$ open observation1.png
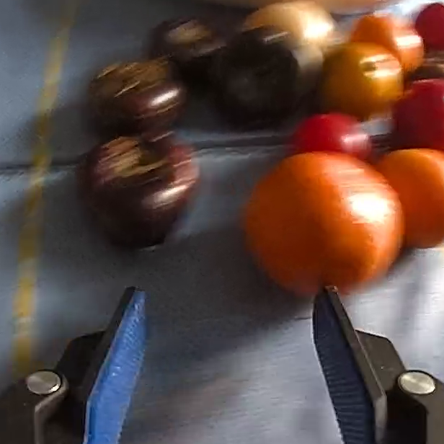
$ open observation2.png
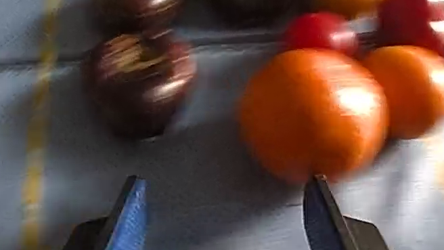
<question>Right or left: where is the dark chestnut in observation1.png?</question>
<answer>left</answer>
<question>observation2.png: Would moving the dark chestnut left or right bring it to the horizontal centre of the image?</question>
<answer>right</answer>
